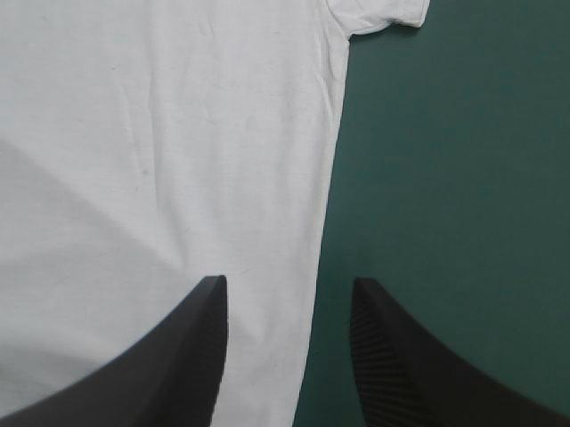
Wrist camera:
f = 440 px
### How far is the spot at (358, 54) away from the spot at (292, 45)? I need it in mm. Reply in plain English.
I'd say 55mm.

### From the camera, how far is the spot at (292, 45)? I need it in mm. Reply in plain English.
About 370mm.

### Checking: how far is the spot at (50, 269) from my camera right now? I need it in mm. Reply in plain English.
Roughly 353mm from the viewpoint.

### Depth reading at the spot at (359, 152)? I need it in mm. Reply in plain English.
352mm, roughly.

